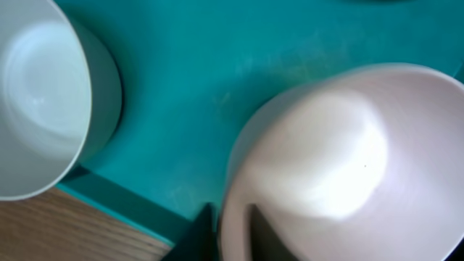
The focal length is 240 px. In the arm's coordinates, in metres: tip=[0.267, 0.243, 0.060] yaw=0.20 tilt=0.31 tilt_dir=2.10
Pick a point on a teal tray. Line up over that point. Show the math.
Teal tray: pixel (210, 54)
Going straight down, the gripper lands at: (240, 168)
Gap right in the picture ≈ -0.020 m
Gap up in the picture ≈ 0.074 m
Picture right, in the arm's axes = (cos(yaw), sin(yaw)) = (cos(0.20), sin(0.20)) = (0.980, 0.199)
Picture up, in the arm's axes = (-sin(yaw), cos(yaw)) = (-0.199, 0.980)
Move = gap right × picture right + gap up × picture up = -0.020 × (0.980, 0.199) + 0.074 × (-0.199, 0.980) = (-0.034, 0.069) m
Target = tip + move = (0.267, 0.243) + (-0.034, 0.069) = (0.233, 0.312) m
Length of the move = √((-0.034)² + 0.069²) = 0.077 m
Lined up before the move (within 0.02 m)? 0.077 ≥ 0.02, so no
